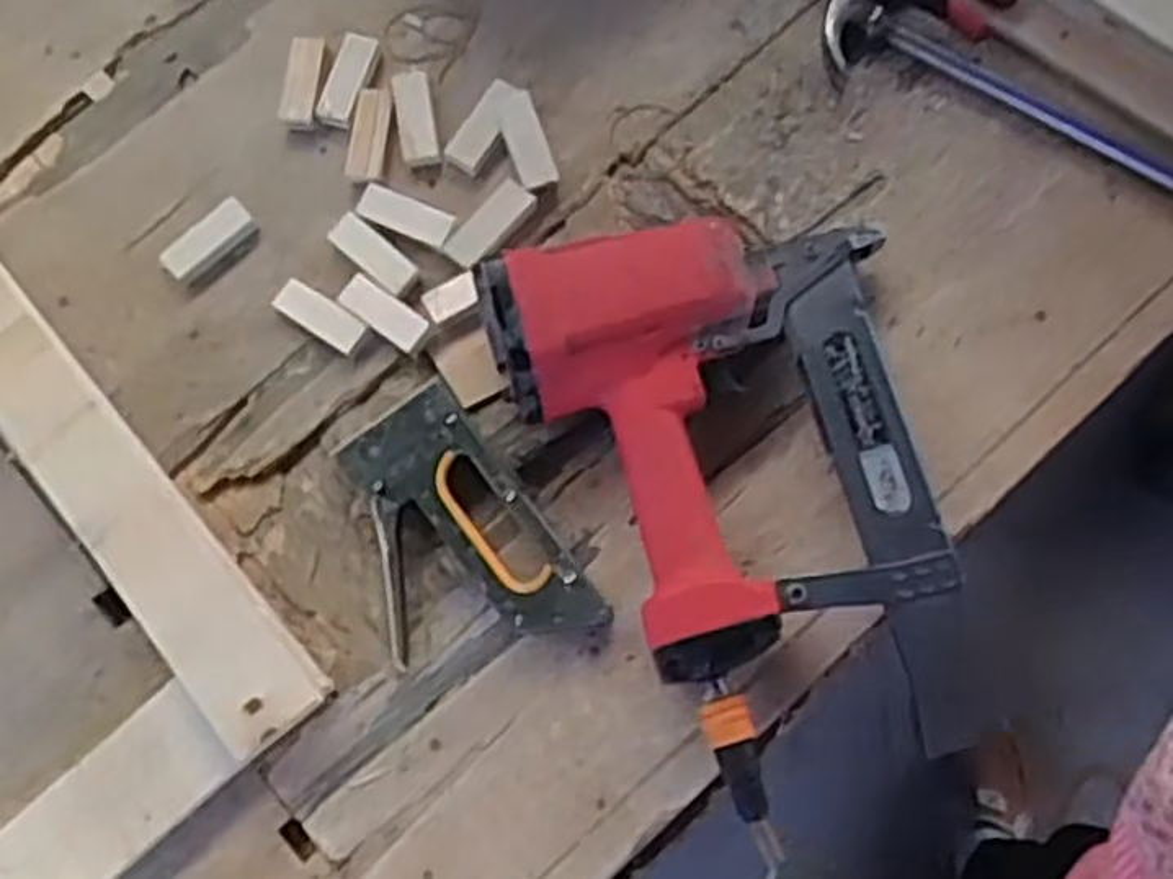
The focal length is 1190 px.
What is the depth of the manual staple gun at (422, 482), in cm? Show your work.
Edges: (424, 385), (597, 631)
Actual size ≈ 17.9 cm
Apparent size = √((597 − 424)² + (631 − 385)²) = 301 px
Distance = focal length × actual size / apparent size = 1190 × 17.9 / 301 = 70.8 cm
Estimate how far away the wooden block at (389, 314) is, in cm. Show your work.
Edges: (346, 285), (424, 343)
Actual size ≈ 6.2 cm
Apparent size = √((424 − 346)² + (343 − 285)²) = 97 px
Distance = focal length × actual size / apparent size = 1190 × 6.2 / 97 = 76.1 cm
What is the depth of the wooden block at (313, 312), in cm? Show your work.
Edges: (279, 290), (360, 342)
Actual size ≈ 6.2 cm
Apparent size = √((360 − 279)² + (342 − 290)²) = 96 px
Distance = focal length × actual size / apparent size = 1190 × 6.2 / 96 = 76.9 cm
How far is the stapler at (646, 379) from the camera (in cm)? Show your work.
Edges: (814, 233), (935, 758)
Actual size ≈ 30.5 cm
Apparent size = √((935 − 814)² + (758 − 233)²) = 539 px
Distance = focal length × actual size / apparent size = 1190 × 30.5 / 539 = 67.3 cm
